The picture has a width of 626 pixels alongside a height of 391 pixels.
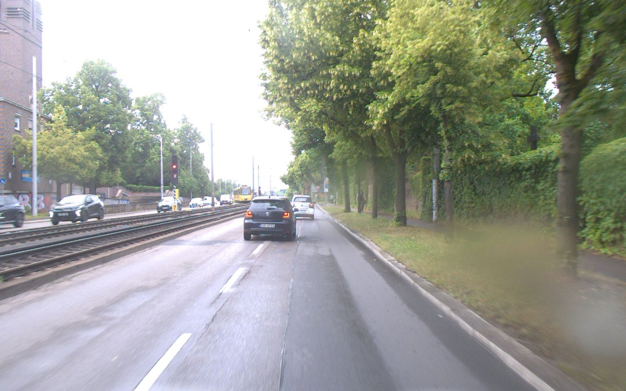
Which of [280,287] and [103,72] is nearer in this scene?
[280,287]

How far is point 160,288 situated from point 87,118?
57.1 meters

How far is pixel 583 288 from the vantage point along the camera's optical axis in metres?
8.67

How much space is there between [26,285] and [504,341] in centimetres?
725

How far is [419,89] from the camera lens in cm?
1623

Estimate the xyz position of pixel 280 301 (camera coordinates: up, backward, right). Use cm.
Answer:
(-142, -837, -45)

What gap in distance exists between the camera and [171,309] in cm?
795

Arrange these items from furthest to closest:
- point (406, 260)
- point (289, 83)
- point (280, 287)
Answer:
point (289, 83)
point (406, 260)
point (280, 287)

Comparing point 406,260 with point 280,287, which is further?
point 406,260

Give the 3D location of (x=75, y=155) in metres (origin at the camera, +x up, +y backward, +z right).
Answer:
(3.29, -52.21, -20.74)

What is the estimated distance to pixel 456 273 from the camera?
10.2 metres

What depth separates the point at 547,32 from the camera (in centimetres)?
966

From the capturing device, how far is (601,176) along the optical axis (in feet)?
47.4

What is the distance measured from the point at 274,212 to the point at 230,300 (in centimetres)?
1069

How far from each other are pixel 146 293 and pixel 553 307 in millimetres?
5761

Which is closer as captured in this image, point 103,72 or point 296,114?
point 296,114

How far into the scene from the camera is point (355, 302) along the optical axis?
8.48m

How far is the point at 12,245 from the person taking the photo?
56.9ft

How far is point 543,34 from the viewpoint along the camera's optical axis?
956 centimetres

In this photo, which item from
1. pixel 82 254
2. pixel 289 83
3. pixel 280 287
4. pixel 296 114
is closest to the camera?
pixel 280 287

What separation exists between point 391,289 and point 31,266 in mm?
7123

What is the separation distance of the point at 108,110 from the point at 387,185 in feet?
109

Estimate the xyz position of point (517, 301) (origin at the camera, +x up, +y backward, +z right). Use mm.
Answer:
(-1269, -7510, 2562)
